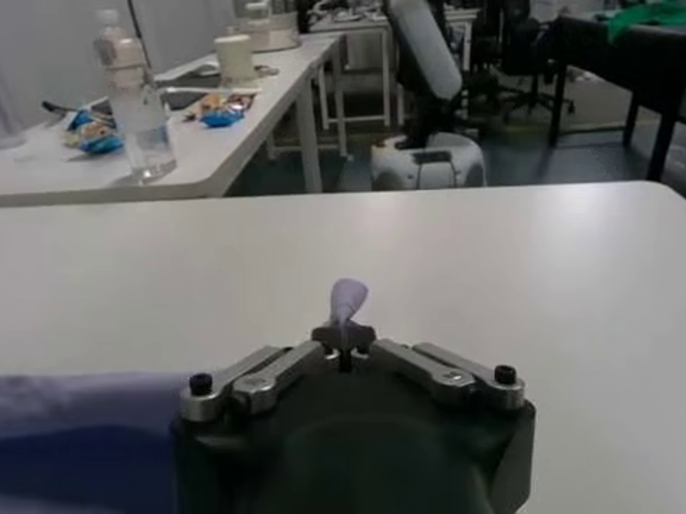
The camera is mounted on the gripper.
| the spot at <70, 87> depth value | 225 centimeters |
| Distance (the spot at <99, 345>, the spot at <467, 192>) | 43 centimeters |
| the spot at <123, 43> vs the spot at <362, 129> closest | the spot at <123, 43> |
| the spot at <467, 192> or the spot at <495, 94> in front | the spot at <467, 192> |
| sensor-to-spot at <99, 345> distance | 38 centimeters |
